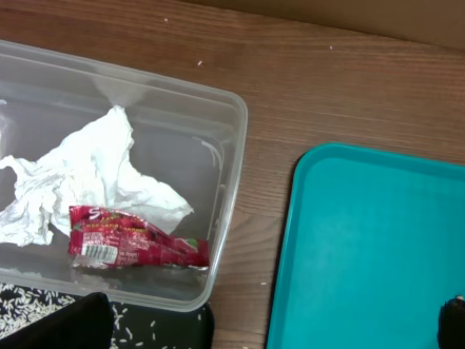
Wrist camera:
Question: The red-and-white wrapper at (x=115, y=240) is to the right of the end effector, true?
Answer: nope

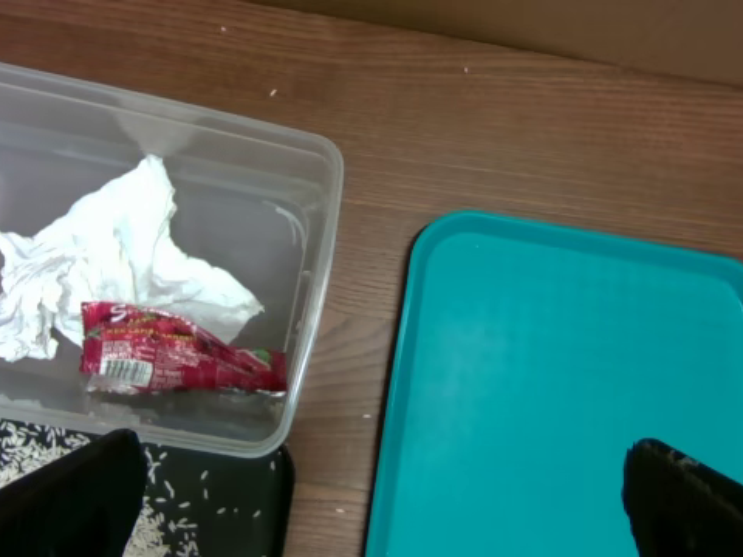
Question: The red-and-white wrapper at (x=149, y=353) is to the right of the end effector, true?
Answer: nope

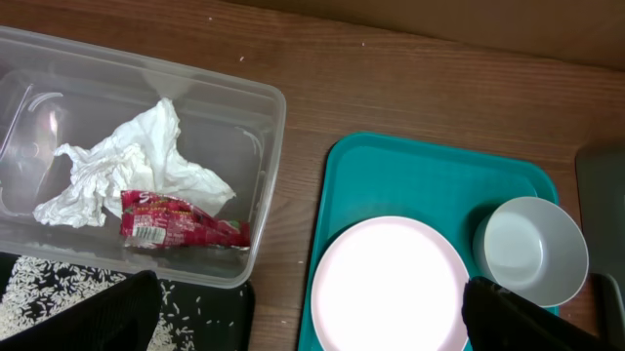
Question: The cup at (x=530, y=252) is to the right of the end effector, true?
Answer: yep

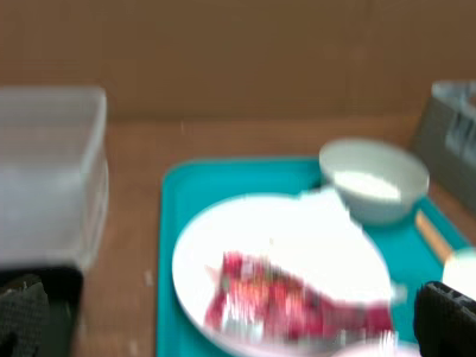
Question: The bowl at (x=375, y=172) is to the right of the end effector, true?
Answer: yep

